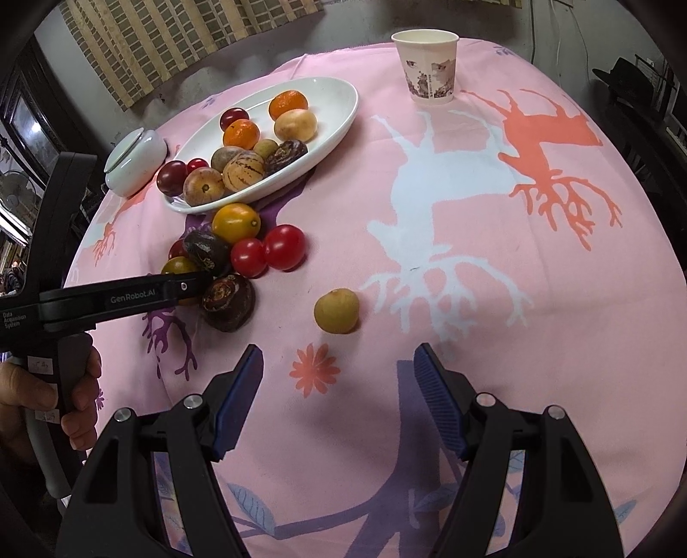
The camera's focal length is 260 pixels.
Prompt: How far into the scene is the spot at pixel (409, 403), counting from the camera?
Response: About 5.2 in.

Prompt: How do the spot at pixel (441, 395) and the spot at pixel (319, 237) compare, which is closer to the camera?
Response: The spot at pixel (441, 395).

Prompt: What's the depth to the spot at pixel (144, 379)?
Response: About 7.2 in.

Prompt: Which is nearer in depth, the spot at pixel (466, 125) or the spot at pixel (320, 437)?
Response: The spot at pixel (320, 437).

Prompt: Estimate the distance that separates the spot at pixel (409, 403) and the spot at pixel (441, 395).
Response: About 2.2 in.

